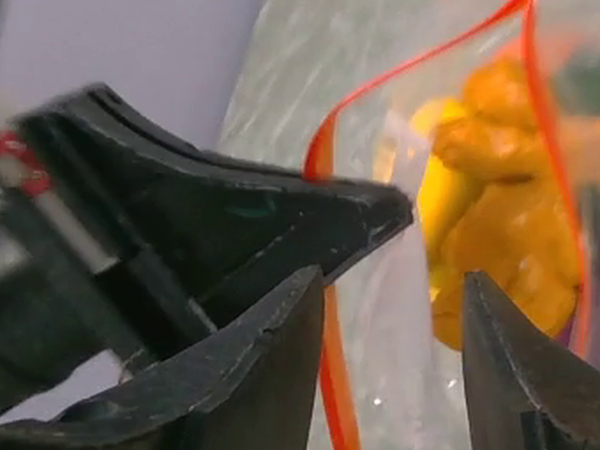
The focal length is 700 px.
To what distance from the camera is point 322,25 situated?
62.6 centimetres

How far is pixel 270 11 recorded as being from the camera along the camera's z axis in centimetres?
69.8

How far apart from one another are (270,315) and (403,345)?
180mm

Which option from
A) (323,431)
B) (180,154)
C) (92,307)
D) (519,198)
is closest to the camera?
(92,307)

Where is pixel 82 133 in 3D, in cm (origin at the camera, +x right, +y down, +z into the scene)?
(-6.6, -2.8, 22.5)

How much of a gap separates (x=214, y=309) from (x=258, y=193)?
0.04 m

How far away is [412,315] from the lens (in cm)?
28.5

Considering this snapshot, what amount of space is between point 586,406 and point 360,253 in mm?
179

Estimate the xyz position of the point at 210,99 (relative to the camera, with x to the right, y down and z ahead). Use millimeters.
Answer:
(-93, -135, 764)

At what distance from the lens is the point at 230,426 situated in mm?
83

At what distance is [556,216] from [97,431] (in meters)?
0.23

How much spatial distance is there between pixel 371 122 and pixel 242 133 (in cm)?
19.6

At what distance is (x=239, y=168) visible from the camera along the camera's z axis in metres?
0.25

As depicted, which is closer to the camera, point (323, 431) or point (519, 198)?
point (519, 198)

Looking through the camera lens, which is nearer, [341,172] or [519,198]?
[519,198]

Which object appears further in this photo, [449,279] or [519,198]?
[449,279]

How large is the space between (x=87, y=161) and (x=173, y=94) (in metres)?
0.53

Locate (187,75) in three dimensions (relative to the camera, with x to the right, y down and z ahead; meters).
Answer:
(-0.114, -0.156, 0.743)

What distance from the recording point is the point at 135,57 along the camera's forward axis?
71.0 centimetres

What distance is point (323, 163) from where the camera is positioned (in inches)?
9.89

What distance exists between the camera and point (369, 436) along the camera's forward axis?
51.3 cm

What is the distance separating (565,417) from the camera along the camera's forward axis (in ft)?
0.23

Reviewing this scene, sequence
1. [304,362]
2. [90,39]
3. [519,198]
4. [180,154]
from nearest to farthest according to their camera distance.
1. [304,362]
2. [180,154]
3. [519,198]
4. [90,39]
